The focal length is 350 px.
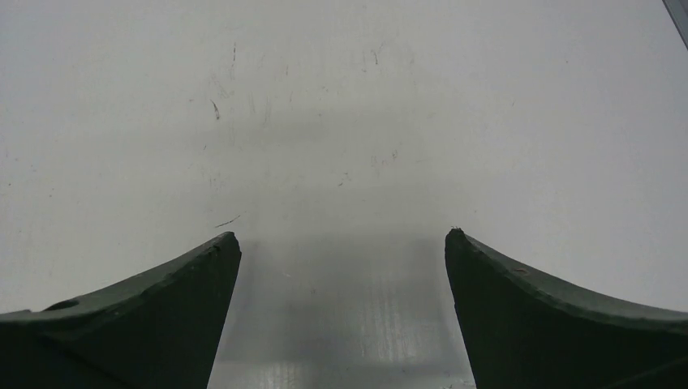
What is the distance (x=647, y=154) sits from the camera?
18.8 centimetres

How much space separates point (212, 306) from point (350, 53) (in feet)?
0.539

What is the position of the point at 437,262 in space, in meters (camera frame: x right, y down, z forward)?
(0.045, 0.032, 0.170)

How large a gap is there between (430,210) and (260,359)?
0.108 meters

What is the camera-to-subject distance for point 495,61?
0.209 meters

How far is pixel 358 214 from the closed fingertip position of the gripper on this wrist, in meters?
0.032

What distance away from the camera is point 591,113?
0.645ft

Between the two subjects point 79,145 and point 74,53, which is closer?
point 79,145

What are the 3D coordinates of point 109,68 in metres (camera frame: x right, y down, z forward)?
(-0.144, -0.079, 0.212)

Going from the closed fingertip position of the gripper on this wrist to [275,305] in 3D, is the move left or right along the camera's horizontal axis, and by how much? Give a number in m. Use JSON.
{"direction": "left", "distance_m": 0.031}

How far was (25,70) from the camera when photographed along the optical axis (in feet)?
0.698

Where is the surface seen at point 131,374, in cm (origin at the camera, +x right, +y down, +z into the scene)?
(-4.6, 3.8, 7.4)

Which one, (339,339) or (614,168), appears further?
(614,168)

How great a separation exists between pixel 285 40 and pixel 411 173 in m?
0.115

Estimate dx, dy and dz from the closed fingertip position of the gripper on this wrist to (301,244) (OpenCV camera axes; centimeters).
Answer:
(-2.0, 0.6, 2.5)

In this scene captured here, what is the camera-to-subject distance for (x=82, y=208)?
182mm

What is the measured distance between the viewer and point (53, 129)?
0.199m

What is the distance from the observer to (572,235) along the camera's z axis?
174mm

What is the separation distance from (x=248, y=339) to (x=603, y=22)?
277mm

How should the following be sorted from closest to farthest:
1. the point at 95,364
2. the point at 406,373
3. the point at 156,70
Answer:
the point at 95,364
the point at 406,373
the point at 156,70

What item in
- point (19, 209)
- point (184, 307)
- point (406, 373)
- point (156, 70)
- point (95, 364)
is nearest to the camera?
point (95, 364)

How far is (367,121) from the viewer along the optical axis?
197 mm

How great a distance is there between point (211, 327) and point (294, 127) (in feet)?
0.379

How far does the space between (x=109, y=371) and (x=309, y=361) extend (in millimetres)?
103

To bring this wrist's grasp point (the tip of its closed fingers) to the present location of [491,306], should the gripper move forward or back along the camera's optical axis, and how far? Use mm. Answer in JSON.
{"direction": "back", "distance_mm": 47}

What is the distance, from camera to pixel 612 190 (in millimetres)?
181
